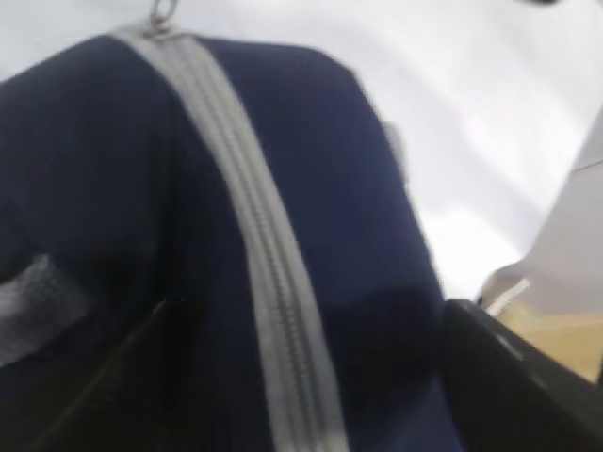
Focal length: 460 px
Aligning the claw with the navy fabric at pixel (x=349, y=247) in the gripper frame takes 9 mm right and 27 mm up.
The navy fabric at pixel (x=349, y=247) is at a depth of 107 mm.
